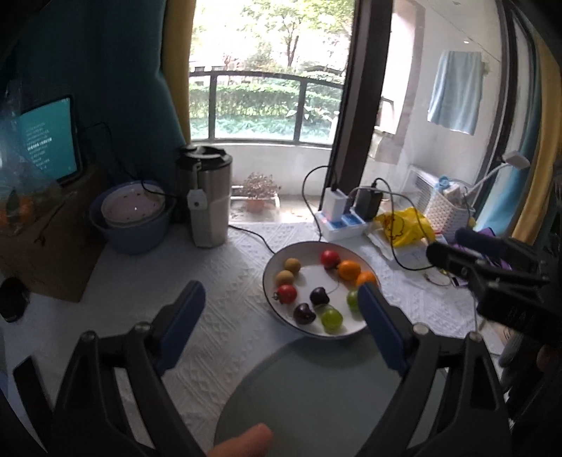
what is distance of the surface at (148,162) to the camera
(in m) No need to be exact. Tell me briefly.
Depth: 0.31 m.
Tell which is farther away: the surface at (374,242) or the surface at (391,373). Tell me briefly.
The surface at (374,242).
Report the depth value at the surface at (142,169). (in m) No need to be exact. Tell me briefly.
0.33 m, roughly.
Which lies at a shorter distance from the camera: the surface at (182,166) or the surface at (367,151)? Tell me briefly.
I'd say the surface at (182,166).
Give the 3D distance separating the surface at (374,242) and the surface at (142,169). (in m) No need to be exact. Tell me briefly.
0.47 m or so.
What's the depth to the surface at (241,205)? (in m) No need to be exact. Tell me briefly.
It's 1.72 m away.
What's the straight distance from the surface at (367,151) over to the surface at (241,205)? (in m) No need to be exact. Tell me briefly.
They're about 1.37 m apart.
